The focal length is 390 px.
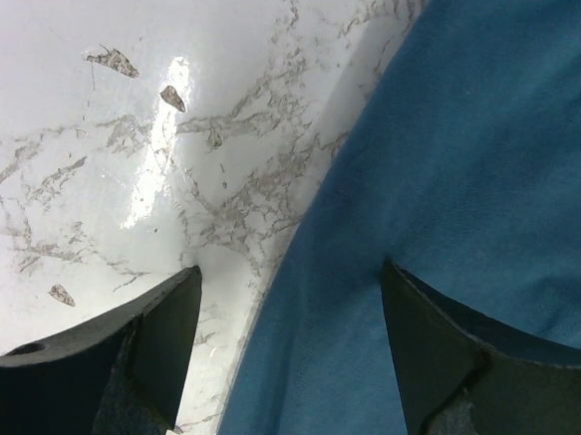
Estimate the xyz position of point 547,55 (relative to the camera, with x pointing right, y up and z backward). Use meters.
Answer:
(0.083, 0.053, -0.126)

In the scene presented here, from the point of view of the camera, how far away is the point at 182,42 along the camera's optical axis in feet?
0.405

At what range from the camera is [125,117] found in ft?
0.429

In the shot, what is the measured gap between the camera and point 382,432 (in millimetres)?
182

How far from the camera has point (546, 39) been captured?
12.4cm

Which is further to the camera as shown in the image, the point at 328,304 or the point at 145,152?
the point at 328,304

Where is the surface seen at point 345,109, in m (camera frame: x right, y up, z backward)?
(0.019, 0.036, -0.133)

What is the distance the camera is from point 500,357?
0.063 m

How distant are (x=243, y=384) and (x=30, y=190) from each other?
0.115 m

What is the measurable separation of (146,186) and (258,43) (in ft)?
0.204

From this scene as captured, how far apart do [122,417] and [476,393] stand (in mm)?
71

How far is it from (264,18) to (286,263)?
85mm

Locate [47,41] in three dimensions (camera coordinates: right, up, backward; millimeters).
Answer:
(-76, 55, -122)

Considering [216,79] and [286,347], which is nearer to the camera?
[216,79]

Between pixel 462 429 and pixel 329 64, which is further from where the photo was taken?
pixel 329 64

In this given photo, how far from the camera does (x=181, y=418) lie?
0.584 ft

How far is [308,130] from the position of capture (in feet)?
0.442

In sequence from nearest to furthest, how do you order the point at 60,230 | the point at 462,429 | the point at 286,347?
the point at 462,429 → the point at 60,230 → the point at 286,347

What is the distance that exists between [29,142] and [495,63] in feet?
0.518

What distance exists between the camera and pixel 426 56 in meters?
0.127

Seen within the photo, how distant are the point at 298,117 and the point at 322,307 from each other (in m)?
0.075

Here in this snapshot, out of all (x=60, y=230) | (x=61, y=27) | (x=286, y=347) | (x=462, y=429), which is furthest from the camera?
(x=286, y=347)

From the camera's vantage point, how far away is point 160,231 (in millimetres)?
145
